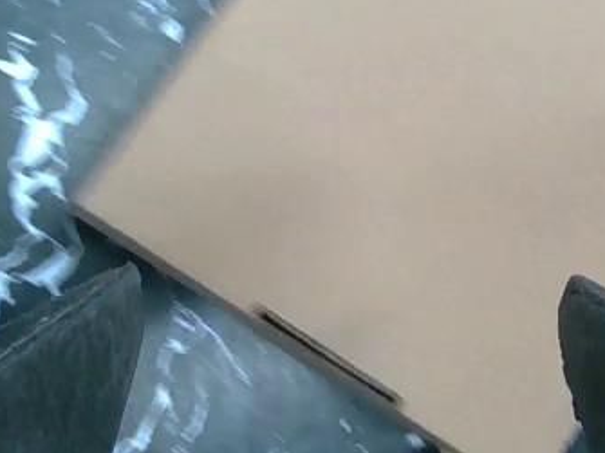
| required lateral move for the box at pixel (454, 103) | right |
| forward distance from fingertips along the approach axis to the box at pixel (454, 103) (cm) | 10 |
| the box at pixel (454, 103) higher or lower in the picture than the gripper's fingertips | higher |
